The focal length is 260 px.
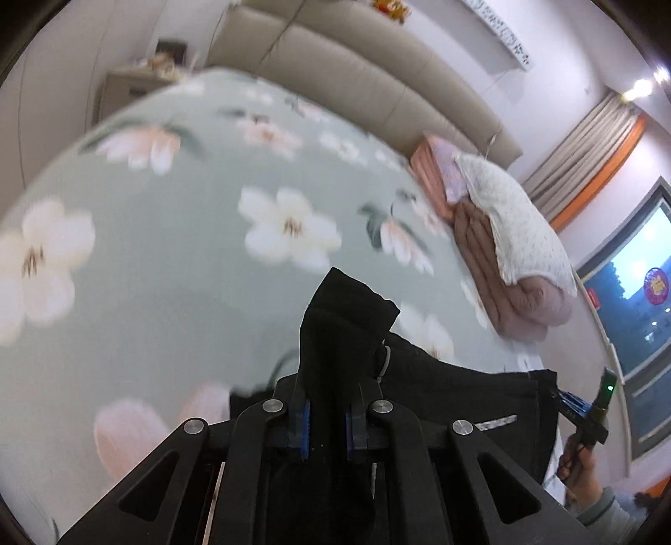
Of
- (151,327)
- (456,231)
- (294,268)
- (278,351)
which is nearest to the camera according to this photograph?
(151,327)

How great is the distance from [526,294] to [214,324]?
2.582ft

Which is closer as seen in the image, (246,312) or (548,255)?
(246,312)

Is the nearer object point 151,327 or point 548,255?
point 151,327

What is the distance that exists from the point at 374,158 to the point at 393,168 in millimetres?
100

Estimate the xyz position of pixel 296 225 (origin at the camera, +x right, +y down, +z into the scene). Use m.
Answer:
(-0.056, -0.097, 0.407)

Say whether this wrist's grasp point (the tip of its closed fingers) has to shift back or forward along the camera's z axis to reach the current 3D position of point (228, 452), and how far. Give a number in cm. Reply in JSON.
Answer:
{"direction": "back", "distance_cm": 7.6}

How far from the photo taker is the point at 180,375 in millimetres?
191

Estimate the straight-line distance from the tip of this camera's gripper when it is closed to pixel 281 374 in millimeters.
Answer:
141

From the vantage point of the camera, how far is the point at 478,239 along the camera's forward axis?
793 millimetres

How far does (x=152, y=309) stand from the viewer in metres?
0.206

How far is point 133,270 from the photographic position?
0.212 metres

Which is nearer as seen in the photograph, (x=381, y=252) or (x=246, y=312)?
(x=246, y=312)

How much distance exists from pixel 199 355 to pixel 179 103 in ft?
2.016

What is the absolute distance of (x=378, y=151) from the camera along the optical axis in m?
1.007

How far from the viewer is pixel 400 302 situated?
0.444 metres

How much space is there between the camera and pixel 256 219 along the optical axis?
0.362m

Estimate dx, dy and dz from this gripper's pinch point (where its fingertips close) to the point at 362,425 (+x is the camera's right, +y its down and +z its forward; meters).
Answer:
(0.010, 0.010, -0.057)

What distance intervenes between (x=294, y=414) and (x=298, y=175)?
0.510 metres

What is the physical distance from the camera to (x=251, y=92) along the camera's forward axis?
69.6 cm

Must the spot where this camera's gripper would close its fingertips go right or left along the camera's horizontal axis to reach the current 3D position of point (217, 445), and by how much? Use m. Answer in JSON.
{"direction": "left", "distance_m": 0.034}

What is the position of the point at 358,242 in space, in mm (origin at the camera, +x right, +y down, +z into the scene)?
(52, -82, 483)

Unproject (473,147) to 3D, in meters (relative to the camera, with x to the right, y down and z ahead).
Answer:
(0.826, -0.806, 1.185)

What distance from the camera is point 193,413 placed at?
17.8cm

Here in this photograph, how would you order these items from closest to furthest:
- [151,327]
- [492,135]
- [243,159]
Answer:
[151,327] < [243,159] < [492,135]

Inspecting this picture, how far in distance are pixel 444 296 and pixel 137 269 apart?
587 mm

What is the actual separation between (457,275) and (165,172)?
0.742m
